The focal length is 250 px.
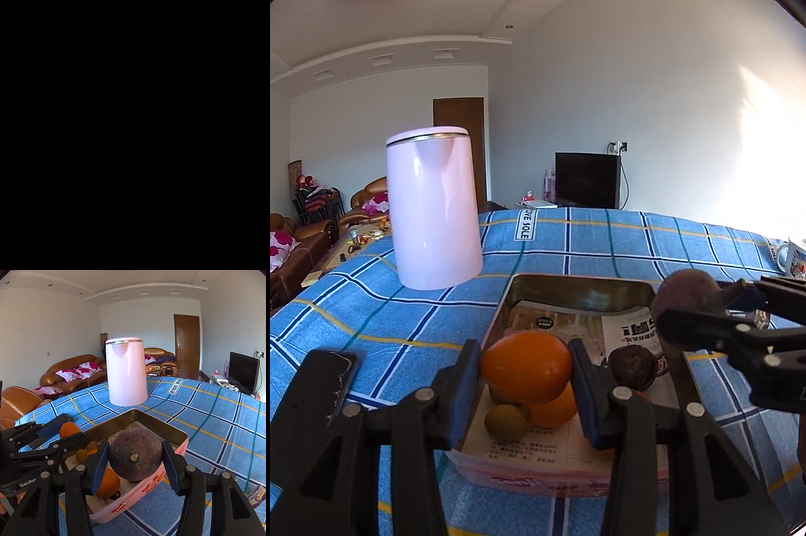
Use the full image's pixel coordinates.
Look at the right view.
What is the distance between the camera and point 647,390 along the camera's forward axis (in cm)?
17.3

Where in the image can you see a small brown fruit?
(506, 421)

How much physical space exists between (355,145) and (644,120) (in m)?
3.93

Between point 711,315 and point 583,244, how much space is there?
1.132 ft

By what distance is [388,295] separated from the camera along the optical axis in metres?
0.30

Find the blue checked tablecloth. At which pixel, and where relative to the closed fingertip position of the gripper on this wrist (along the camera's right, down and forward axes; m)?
[613, 239], offset (0.146, -0.094, 0.316)

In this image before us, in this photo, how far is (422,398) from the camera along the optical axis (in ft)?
0.22

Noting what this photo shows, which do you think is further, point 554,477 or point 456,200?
point 456,200

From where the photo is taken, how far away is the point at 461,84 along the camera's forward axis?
10.933 feet

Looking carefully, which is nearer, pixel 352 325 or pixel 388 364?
pixel 388 364

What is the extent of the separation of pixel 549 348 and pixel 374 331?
23.3cm

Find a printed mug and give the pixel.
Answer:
(799, 255)

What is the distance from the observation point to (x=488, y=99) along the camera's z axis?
3.66 meters

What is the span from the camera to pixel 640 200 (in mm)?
1630

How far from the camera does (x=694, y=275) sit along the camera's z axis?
12.2 cm

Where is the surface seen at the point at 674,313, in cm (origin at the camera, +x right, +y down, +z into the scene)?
(7.2, 2.3, 11.6)

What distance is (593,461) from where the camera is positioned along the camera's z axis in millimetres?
125

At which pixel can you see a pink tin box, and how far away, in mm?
(584,289), 267 mm

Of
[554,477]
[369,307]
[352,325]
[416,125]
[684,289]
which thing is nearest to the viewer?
[554,477]

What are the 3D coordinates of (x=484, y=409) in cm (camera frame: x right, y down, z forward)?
(-3.8, 10.3, 16.0)

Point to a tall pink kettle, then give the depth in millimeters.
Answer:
[432,210], 292 millimeters

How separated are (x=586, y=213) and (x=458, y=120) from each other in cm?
420.9

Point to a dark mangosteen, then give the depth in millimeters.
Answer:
[632, 367], 173 millimeters
